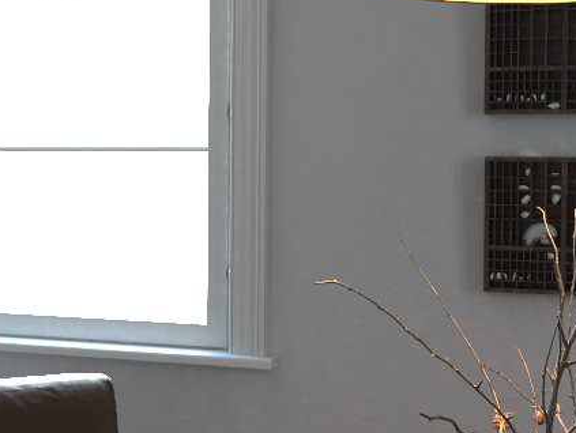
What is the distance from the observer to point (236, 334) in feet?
13.2

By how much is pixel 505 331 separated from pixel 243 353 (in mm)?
859

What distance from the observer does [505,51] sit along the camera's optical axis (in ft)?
12.2

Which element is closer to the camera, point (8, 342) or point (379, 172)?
point (379, 172)

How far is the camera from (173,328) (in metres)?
4.15

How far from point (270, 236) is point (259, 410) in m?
0.58

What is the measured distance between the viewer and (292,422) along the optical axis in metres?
4.00

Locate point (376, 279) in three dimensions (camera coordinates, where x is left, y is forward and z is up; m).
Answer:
(-0.28, 3.90, -0.20)

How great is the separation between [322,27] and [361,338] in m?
1.01

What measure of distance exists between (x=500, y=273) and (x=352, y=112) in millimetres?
689

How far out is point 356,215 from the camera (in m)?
3.91

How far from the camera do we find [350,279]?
3.92 meters

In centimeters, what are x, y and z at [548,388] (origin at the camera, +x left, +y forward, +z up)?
(-79, 376, -53)

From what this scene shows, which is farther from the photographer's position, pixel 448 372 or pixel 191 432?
pixel 191 432

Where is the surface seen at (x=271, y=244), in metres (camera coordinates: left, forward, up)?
(0.06, 3.99, -0.09)

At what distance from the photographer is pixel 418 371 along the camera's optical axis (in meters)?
3.87

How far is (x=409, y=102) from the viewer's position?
12.6ft

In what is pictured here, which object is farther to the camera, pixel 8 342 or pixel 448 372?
pixel 8 342

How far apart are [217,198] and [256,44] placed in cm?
54

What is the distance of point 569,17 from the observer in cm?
368

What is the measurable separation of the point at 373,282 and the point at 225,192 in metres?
0.59
